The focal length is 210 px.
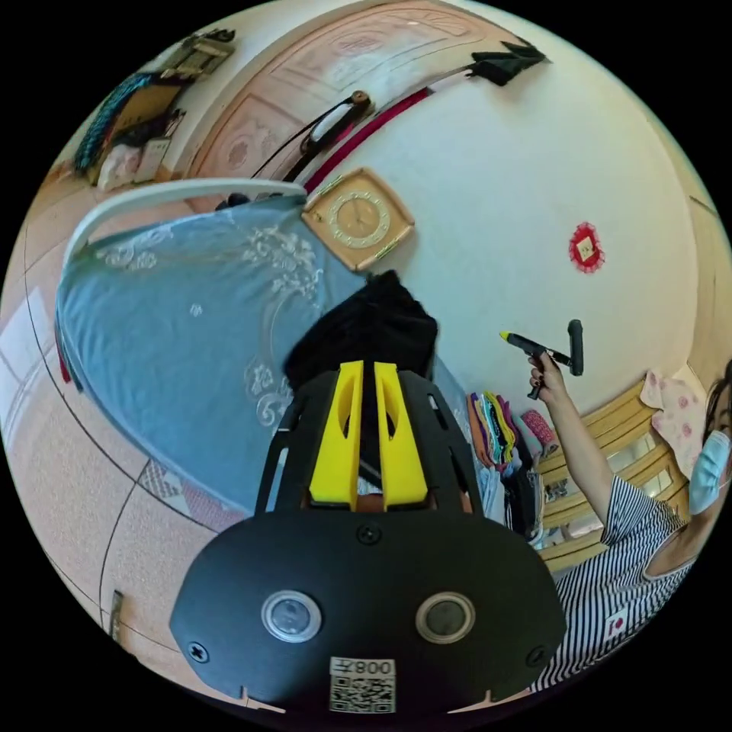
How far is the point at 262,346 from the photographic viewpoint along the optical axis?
40.1 centimetres

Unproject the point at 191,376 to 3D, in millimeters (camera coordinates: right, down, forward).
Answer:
(-288, 5, 279)

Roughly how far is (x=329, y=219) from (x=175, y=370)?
0.793m

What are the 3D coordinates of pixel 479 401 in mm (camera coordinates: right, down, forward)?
(657, 169, 1171)

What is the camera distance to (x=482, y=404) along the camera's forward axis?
3.767ft

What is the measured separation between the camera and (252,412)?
331 mm

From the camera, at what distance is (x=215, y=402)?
0.293m

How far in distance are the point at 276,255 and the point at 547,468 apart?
2126 mm

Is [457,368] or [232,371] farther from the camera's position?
[457,368]

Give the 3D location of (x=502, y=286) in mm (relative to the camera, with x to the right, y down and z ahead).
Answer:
(649, -419, 869)

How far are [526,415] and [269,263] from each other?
1.716m

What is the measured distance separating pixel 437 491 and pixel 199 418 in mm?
351

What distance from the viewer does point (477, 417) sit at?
3.658 feet

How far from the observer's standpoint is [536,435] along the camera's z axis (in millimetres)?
1131

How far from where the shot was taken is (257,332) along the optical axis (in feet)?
1.324

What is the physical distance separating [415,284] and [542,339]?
813mm

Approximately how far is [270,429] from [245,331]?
0.661ft

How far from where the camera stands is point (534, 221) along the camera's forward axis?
2.093 feet

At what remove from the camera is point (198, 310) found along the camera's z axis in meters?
0.321

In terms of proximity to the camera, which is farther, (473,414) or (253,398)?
(473,414)

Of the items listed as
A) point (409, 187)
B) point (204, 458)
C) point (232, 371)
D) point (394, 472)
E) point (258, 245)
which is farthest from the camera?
point (409, 187)

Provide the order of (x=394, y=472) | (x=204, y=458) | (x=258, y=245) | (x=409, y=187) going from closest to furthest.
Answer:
(x=394, y=472) → (x=204, y=458) → (x=258, y=245) → (x=409, y=187)

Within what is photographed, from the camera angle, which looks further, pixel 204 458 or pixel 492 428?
pixel 492 428
